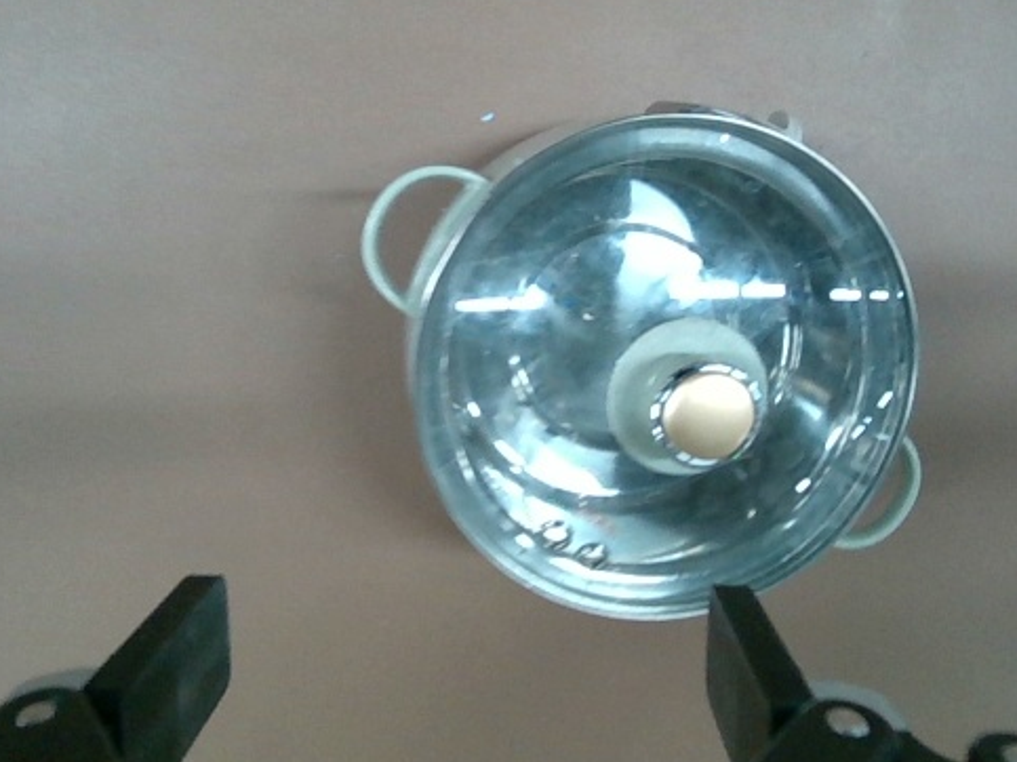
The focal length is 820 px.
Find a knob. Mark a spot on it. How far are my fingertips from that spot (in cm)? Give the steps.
Where the fingertips would meet: at (469, 627), depth ≈ 16.4 cm
Knob: at (708, 415), depth ≈ 32.3 cm
Ahead = object depth − fingertip depth = 32.3 − 16.4 = 15.9 cm
Right of the fingertips ≈ 8.5 cm
Down from the fingertips ≈ -2.4 cm
Distance = √(ahead² + right² + down²) = √(15.9² + 8.5² + (-2.4)²) = 18.2 cm
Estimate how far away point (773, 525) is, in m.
0.409
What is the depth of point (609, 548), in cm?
40.3
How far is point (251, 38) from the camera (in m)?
0.461
